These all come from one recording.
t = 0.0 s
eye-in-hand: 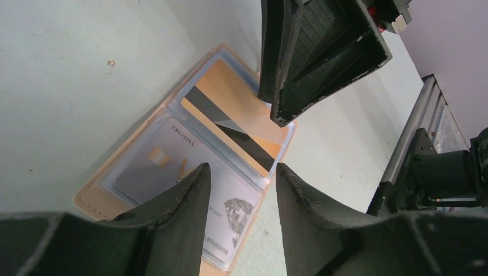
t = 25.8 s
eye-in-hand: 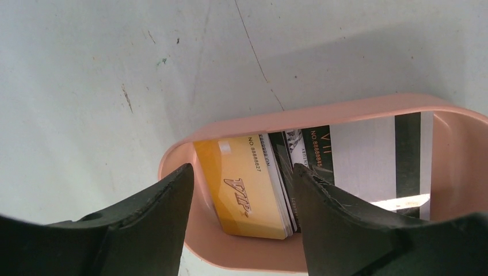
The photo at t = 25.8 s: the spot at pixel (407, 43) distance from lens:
0.134 meters
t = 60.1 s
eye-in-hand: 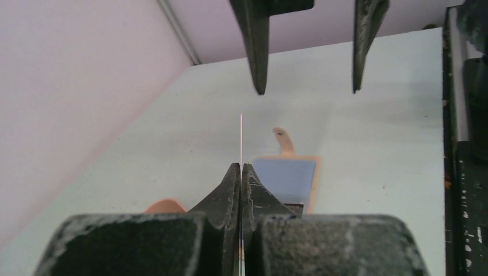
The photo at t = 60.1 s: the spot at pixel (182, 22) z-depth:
0.814 meters
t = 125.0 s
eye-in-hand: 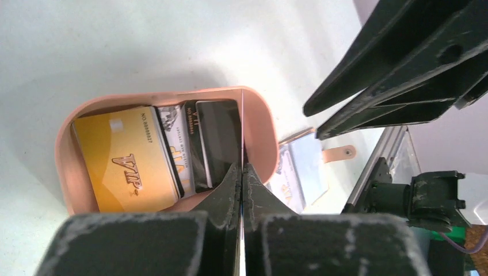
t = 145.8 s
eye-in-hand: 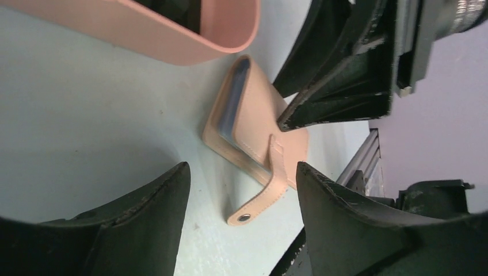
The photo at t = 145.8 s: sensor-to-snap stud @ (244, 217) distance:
0.182 meters
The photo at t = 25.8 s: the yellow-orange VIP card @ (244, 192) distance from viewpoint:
0.179 meters
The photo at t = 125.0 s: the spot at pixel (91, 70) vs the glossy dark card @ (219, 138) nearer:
The spot at pixel (91, 70)
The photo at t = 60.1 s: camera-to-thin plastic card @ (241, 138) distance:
0.456 meters
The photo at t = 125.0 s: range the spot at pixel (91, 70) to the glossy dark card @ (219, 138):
0.124 meters
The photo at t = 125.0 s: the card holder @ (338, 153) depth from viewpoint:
0.384 meters
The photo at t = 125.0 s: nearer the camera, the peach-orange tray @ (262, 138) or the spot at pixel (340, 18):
The peach-orange tray @ (262, 138)
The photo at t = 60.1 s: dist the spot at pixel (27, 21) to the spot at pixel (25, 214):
0.406 meters
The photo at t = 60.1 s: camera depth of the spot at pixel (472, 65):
0.355 meters
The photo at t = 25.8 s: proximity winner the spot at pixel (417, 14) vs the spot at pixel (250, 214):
The spot at pixel (417, 14)
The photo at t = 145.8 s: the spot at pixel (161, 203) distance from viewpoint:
0.097 meters
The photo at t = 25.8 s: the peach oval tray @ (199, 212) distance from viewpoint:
0.198 meters
